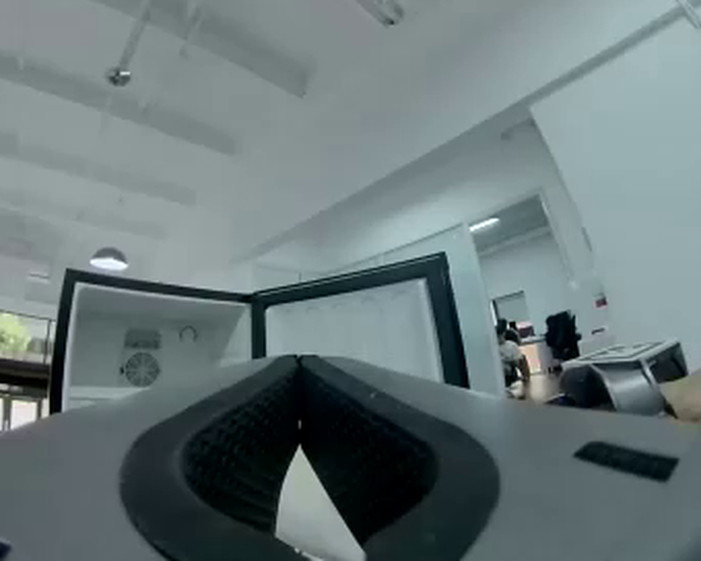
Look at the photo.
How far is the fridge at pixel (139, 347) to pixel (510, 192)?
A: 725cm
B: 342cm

B

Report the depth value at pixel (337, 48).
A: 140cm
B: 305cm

B

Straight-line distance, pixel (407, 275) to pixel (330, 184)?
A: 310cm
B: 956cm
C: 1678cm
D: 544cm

A

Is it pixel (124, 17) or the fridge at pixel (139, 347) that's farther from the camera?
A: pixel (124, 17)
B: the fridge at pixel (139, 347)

A

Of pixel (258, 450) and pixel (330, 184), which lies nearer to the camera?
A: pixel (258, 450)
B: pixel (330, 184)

A

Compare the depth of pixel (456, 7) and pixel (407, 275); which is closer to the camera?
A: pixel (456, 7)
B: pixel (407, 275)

B

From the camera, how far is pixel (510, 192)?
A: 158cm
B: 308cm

B

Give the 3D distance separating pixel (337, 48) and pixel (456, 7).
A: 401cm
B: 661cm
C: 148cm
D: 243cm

C

